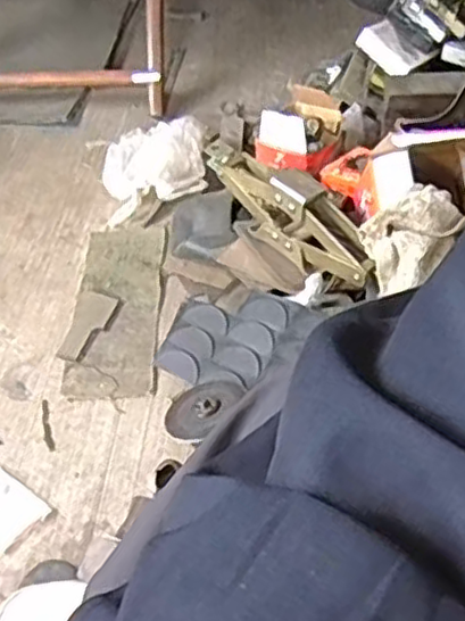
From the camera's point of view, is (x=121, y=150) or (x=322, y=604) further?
(x=121, y=150)

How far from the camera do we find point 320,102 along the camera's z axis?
123.1cm

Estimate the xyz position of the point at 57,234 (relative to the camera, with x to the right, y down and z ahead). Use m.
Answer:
(-0.259, -0.111, 1.148)

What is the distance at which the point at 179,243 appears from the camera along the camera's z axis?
1.086m

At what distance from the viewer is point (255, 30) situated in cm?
152.4

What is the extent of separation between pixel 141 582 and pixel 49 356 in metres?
0.787

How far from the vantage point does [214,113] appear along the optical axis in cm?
137.7

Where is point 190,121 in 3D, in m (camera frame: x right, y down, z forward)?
(-0.063, -0.279, 1.172)

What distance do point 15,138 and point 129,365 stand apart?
54.5cm

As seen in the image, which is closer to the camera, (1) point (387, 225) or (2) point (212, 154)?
(1) point (387, 225)

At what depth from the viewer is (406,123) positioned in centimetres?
114.2

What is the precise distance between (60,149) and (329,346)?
110.4 cm

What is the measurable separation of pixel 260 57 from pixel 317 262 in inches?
26.67

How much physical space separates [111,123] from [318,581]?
120.8 cm

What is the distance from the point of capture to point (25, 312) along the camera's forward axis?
103.1 cm

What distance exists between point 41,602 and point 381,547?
1.847ft

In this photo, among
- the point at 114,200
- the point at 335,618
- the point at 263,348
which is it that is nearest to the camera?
the point at 335,618

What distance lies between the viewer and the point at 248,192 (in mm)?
1003

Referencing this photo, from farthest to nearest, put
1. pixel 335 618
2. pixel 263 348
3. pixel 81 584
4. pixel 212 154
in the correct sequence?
pixel 212 154 > pixel 263 348 > pixel 81 584 > pixel 335 618

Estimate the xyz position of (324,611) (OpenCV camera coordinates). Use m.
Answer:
(0.025, 0.081, 0.201)

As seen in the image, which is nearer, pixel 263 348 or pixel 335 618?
pixel 335 618

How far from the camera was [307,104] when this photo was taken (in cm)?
123.5

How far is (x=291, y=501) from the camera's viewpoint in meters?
0.228
